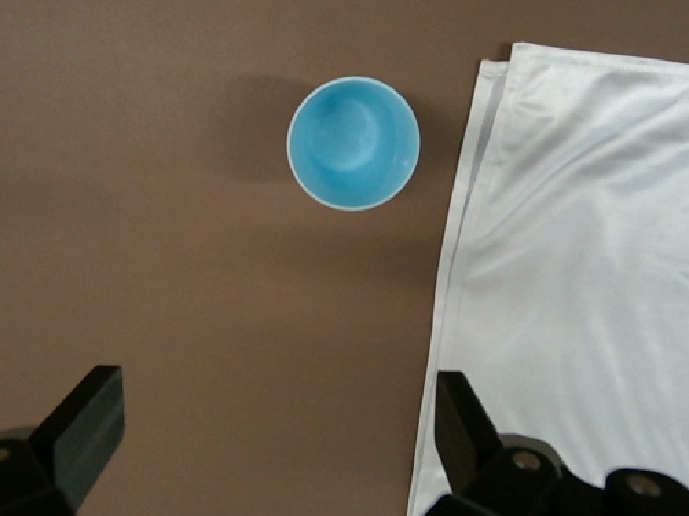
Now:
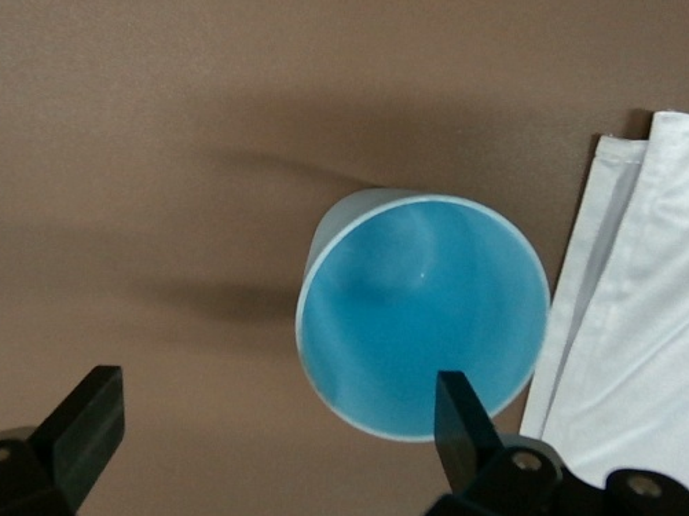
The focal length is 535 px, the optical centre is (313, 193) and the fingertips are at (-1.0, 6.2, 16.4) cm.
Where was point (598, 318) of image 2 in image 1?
[486, 177]
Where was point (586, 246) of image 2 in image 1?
[476, 131]
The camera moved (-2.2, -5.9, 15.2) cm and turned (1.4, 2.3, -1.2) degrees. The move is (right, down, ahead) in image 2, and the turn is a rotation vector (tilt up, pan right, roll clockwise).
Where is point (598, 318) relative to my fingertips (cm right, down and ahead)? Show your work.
In image 1: (486, 177)
Lens distortion: small
With the camera's turn undone = (486, 177) rotated by (-1.4, -2.3, 1.2) degrees = (463, 194)
Shift in x = 463 - 598 = -135 px
Pixels from centre = 463 - 313 = 150 px
Depth = (focal length * move right - pixels from centre * move ahead) / shift = (535 * (-2.2) - 150 * 15.2) / (-135) = (-1177 - 2280) / (-135) = -3457 / (-135) = 25.6 cm
Right of the camera ≈ 13.8 cm
Down from the camera ≈ 6.1 cm
Offset = (right, down, depth) - fingertips = (13.8, 6.1, 25.6) - (-1.0, 6.2, 16.4) = (14.8, -0.1, 9.2) cm
Would the fingertips close on that exact spot? no
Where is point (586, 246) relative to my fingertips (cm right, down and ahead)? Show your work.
In image 1: (476, 131)
Lens distortion: small
With the camera's turn undone = (476, 131) rotated by (-1.4, -2.3, 1.2) degrees = (454, 148)
Shift in x = 454 - 586 = -132 px
Pixels from centre = 454 - 313 = 141 px
Depth = (focal length * move right - pixels from centre * move ahead) / shift = (535 * (-2.2) - 141 * 15.2) / (-132) = (-1177 - 2143.2) / (-132) = -3320.2 / (-132) = 25.2 cm
Right of the camera ≈ 13.0 cm
Down from the camera ≈ 2.6 cm
Offset = (right, down, depth) - fingertips = (13.0, 2.6, 25.2) - (-1.0, 6.2, 16.4) = (14.0, -3.6, 8.8) cm
Would the fingertips close on that exact spot? no
